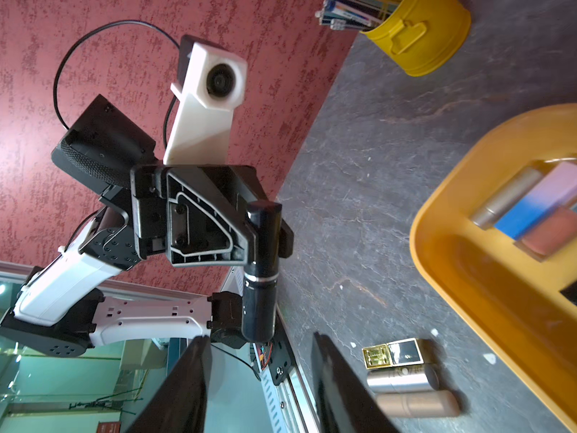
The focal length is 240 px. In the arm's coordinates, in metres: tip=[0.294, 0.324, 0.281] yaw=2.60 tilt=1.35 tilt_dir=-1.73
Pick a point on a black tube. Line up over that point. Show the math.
Black tube: at (261, 269)
Where the gripper would land: (537, 389)
Offset right in the picture ≈ -0.009 m
Offset up in the picture ≈ 0.037 m
Picture right, in the arm's axes = (cos(yaw), sin(yaw)) = (cos(2.60), sin(2.60)) = (-0.857, 0.516)
Picture up, in the arm's axes = (-sin(yaw), cos(yaw)) = (-0.516, -0.857)
Move = offset right × picture right + offset up × picture up = -0.009 × (-0.857, 0.516) + 0.037 × (-0.516, -0.857) = (-0.011, -0.036) m
Goal = tip + move = (0.294, 0.324) + (-0.011, -0.036) = (0.283, 0.288) m
Length of the move = √((-0.011)² + (-0.036)²) = 0.038 m
Already lined up (within 0.02 m)? 0.038 ≥ 0.02, so no
